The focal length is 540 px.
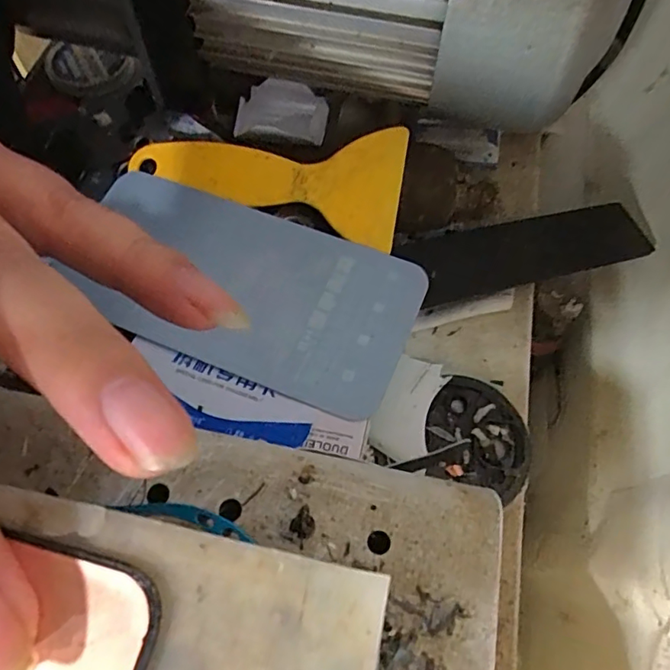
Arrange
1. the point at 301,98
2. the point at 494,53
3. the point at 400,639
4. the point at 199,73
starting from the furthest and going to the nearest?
the point at 301,98 → the point at 199,73 → the point at 494,53 → the point at 400,639

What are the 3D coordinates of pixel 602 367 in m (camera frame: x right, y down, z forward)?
(0.153, 0.019, 0.308)

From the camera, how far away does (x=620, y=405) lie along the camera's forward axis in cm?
28.3

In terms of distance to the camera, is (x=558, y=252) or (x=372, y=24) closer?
(x=372, y=24)

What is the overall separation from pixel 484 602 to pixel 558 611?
7.84 inches

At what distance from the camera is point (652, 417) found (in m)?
0.25

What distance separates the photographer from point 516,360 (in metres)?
0.25

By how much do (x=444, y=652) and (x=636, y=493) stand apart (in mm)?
166

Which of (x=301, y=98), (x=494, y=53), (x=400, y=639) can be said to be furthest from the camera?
(x=301, y=98)

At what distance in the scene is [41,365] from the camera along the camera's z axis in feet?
0.29

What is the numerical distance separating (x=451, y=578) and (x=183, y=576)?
0.08 metres

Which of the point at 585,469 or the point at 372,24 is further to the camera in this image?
the point at 585,469

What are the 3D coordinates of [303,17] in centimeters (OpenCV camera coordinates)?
(-1.3, -12.8, 21.6)

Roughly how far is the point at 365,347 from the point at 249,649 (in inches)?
5.86

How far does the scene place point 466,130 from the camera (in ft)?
0.94

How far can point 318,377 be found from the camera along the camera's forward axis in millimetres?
213

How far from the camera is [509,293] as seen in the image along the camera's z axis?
0.26 m

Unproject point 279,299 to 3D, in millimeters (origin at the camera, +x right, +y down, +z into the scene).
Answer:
(-24, -15, 229)

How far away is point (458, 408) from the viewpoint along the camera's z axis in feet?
0.76

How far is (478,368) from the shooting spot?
0.800 ft

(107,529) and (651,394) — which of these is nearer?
(107,529)

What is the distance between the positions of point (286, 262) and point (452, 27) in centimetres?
11.2

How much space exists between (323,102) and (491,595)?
235 mm
